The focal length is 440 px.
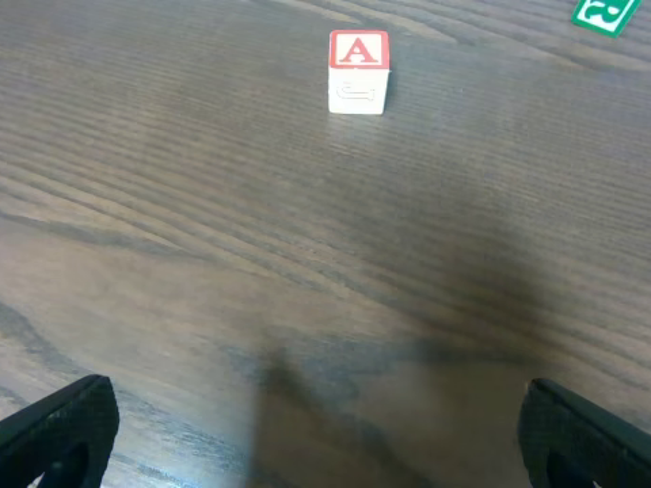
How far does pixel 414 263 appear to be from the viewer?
201mm

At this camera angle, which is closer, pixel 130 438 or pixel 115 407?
pixel 115 407

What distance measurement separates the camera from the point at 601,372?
17.9 centimetres

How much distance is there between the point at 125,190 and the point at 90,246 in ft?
0.11

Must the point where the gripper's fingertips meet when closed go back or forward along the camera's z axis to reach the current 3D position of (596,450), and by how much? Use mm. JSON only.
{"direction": "back", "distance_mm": 24}

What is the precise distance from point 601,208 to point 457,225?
0.07 metres

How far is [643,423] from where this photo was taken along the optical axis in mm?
170

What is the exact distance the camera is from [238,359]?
0.18m

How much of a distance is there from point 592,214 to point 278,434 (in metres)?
0.17

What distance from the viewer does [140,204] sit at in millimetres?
215

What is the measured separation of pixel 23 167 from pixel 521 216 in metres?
0.25

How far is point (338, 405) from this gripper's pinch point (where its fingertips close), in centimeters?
8.4

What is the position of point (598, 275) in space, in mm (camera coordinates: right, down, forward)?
(122, 14, 198)

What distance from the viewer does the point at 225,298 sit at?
193mm

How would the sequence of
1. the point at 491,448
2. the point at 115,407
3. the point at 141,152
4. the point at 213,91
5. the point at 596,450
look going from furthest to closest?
the point at 213,91 → the point at 141,152 → the point at 491,448 → the point at 115,407 → the point at 596,450

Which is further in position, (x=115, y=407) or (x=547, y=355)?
(x=547, y=355)

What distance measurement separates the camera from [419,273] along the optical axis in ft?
0.65

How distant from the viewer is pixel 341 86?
224 mm

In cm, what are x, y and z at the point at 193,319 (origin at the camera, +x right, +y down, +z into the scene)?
(-5.7, 3.3, 18.9)

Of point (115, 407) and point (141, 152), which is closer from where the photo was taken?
point (115, 407)

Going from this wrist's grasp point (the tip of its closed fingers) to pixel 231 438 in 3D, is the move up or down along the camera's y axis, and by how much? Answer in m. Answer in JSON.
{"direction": "down", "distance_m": 0.041}

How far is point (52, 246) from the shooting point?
205 millimetres

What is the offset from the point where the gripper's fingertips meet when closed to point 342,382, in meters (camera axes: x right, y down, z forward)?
(0.010, 0.022, 0.082)

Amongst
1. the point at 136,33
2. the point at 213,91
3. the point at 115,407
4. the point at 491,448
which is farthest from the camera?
the point at 136,33

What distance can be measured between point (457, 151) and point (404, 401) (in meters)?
0.13

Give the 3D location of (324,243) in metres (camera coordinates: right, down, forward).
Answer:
(-0.001, 0.000, 0.205)

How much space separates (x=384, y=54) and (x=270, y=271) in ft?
0.40
